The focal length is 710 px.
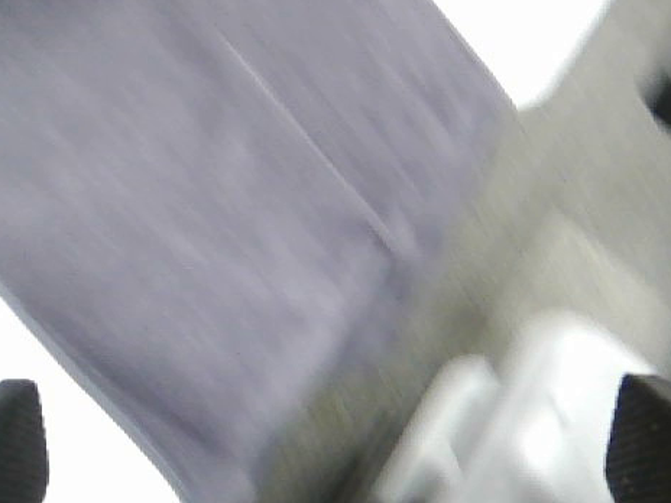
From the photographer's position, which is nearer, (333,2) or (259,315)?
(259,315)

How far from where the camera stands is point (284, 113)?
1.333 ft

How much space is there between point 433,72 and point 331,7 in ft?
0.245

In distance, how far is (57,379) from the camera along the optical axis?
32.7cm

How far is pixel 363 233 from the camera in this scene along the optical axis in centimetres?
39.3

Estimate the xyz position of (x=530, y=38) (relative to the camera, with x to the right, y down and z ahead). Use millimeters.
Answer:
(131, -143, 481)

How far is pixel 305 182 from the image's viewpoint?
0.394 metres

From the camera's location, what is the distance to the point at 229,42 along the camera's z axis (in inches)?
16.24

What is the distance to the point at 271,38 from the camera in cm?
42.1

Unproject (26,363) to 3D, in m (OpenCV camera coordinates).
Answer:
(-0.140, 0.051, 0.326)

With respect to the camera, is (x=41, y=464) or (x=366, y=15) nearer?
(x=41, y=464)

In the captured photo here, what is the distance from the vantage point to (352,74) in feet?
1.404

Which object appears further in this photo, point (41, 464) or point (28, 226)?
point (28, 226)

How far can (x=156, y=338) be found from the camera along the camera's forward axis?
1.128 ft

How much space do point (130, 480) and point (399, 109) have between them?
25.3 cm

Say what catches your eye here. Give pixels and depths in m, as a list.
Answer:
- towel (190, 142): 0.384 m

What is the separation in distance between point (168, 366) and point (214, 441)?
0.136 ft

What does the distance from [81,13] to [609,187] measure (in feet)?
4.030
